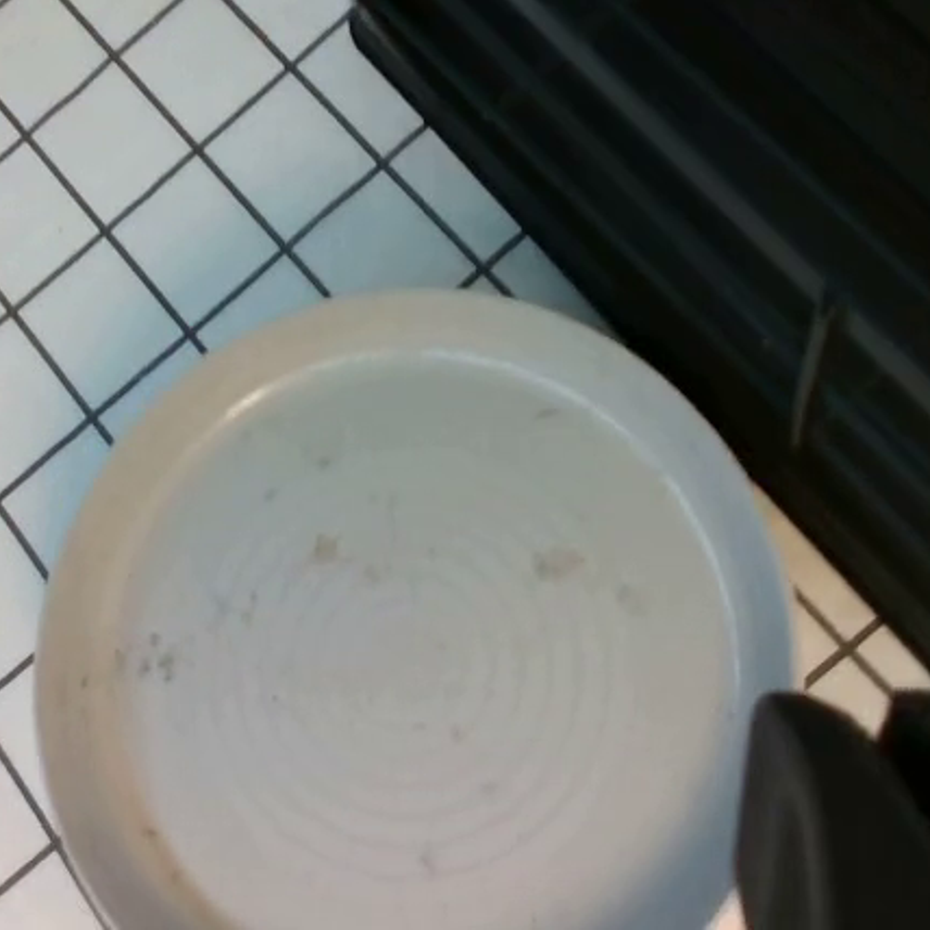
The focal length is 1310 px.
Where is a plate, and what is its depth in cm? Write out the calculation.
Location: (405, 605)
Endpoints: (44, 610), (787, 610)
Span in the image = 787 - 44 = 743 px
Real span ≈ 19.8 cm
Distance from the camera = focal length × real span / span in the image = 1310 × 19.8 / 743 = 34.9 cm
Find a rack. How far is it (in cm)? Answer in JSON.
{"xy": [729, 103], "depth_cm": 39.0}
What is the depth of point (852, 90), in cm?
38.7
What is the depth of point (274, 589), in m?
0.371
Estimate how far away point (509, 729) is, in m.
0.347
